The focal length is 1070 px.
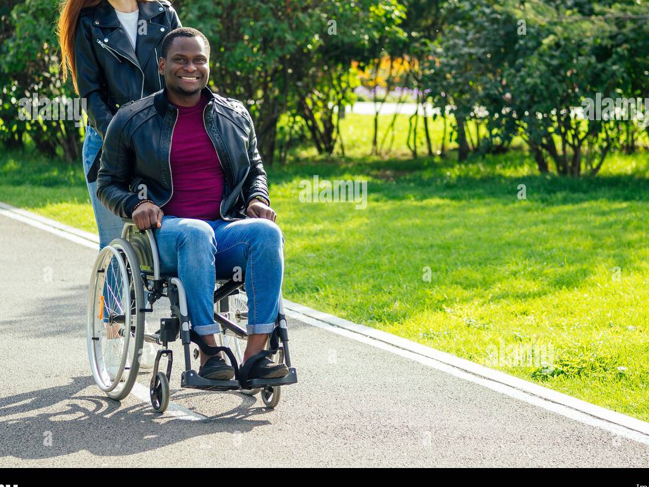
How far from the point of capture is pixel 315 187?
12.6 m

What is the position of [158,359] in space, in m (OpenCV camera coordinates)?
(-0.73, 0.51, 4.75)

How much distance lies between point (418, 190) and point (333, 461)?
834 cm

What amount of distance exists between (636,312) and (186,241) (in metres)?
3.14

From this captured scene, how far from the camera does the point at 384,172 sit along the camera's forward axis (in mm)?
14392

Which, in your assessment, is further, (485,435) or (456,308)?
(456,308)

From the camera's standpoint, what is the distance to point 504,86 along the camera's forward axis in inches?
497

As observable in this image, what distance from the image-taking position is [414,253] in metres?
8.52

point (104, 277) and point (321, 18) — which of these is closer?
point (104, 277)

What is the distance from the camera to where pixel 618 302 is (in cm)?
678

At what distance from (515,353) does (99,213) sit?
234cm

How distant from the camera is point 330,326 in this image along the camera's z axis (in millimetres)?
6554

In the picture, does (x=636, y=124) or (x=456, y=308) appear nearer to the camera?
(x=456, y=308)

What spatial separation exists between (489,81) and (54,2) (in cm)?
528

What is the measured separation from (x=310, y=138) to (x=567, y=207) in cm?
669

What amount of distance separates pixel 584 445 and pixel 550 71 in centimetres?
825

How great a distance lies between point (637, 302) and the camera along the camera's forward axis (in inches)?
267

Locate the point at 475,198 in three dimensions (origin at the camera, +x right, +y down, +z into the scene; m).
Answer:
(1.64, -0.48, 11.60)

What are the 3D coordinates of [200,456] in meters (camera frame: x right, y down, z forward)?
(-0.50, 0.85, 4.31)

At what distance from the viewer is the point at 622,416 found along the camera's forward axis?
4.79 m

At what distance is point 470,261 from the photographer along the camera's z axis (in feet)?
26.9
